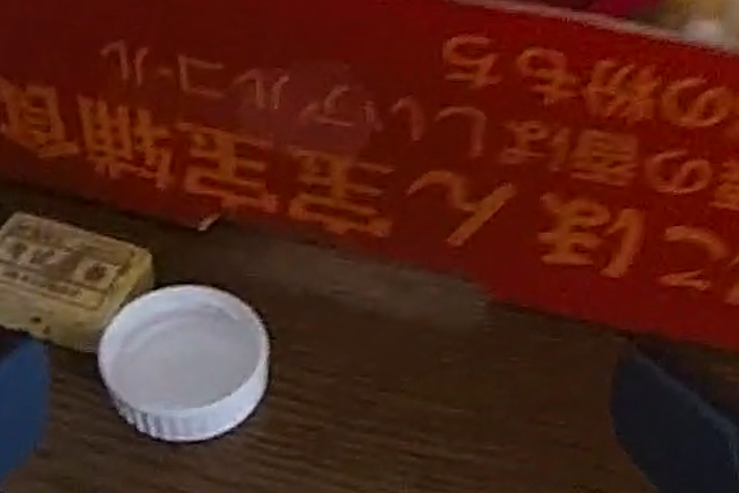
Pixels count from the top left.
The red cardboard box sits 6.4 inches from the camera.
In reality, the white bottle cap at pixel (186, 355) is 1.2 inches wide.
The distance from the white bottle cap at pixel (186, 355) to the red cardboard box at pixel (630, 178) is 3.3 inches.
